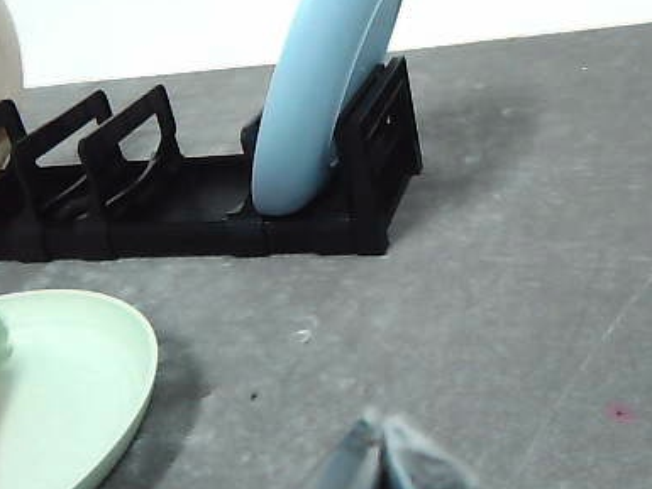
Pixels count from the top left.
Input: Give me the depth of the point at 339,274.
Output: 42.3 centimetres.
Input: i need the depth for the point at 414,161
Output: Approximately 51.4 centimetres.
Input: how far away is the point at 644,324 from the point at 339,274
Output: Just about 16.4 centimetres.
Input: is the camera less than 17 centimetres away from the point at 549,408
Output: No
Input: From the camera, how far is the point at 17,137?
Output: The depth is 58.9 centimetres.
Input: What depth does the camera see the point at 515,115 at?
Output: About 56.9 centimetres.
